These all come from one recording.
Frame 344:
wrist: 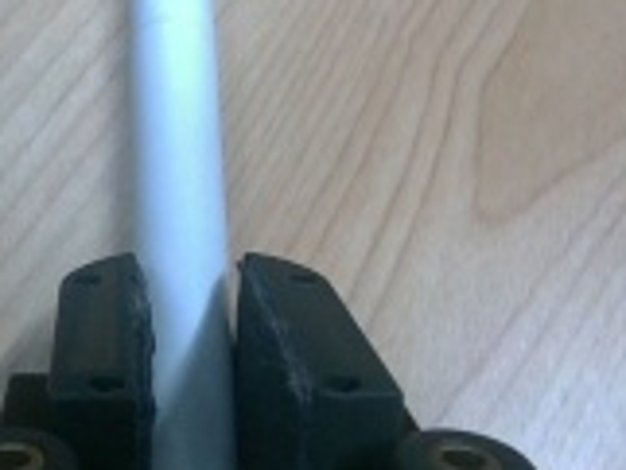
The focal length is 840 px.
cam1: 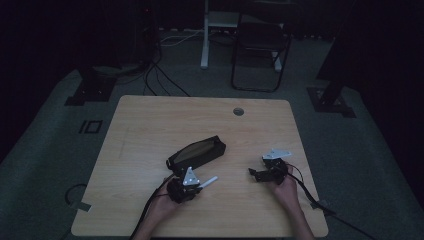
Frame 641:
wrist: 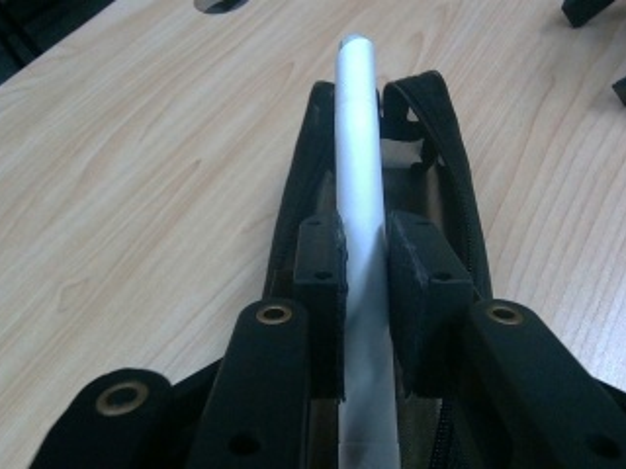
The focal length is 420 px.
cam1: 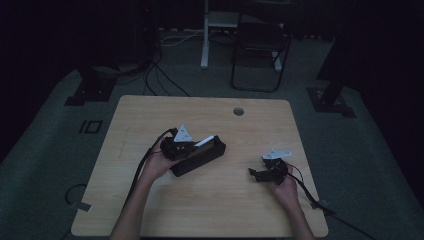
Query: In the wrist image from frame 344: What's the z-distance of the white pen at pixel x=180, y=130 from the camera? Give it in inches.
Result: 4.0
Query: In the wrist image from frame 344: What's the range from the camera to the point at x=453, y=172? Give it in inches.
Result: 5.3
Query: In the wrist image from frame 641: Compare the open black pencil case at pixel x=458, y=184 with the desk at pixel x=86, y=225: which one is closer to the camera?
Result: open black pencil case
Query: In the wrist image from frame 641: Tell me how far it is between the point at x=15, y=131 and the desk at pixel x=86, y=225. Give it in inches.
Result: 4.4
